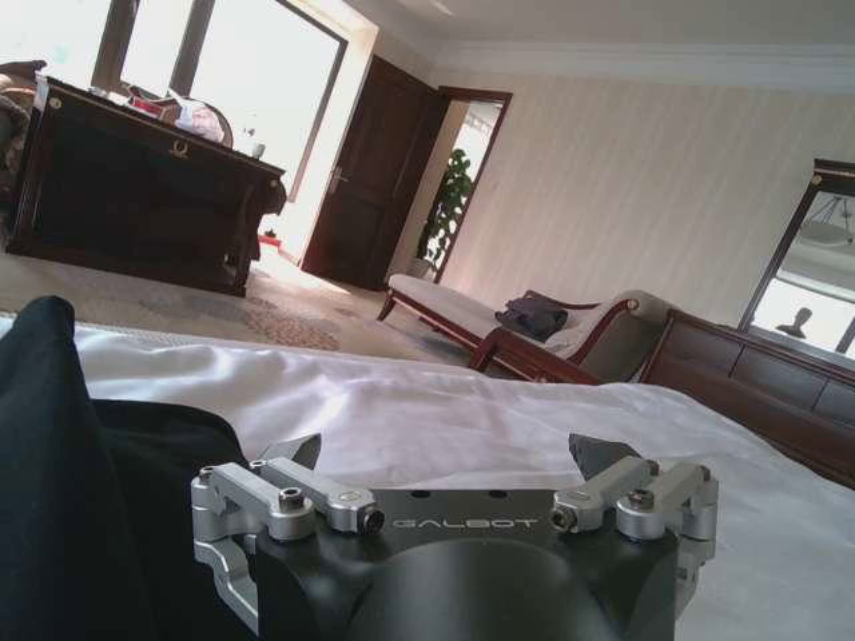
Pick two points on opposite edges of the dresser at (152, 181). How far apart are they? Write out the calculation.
Physical size ≈ 80.8 cm
Endpoints: (132, 274), (165, 123)
Size in the image = sqrt((165 - 132)^2 + (274 - 123)^2) = 155 px
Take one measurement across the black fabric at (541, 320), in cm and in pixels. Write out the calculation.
Physical size ≈ 37.2 cm
Endpoints: (507, 306), (560, 328)
Size in the image = sqrt((560 - 507)^2 + (328 - 306)^2) = 57 px
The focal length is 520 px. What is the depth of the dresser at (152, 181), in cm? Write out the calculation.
Depth = focal length * physical size / size in the image = 520 * 80.8 / 155 = 271.1 cm
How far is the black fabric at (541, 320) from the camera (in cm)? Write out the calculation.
Depth = focal length * physical size / size in the image = 520 * 37.2 / 57 = 339.4 cm
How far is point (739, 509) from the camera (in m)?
0.625
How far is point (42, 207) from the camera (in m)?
2.472
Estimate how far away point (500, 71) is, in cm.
449.4
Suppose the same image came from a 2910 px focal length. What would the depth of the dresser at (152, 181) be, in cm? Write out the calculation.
Depth = focal length * physical size / size in the image = 2910 * 80.8 / 155 = 1517.0 cm
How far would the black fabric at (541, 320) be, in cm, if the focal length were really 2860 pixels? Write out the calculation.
Depth = focal length * physical size / size in the image = 2860 * 37.2 / 57 = 1866.5 cm
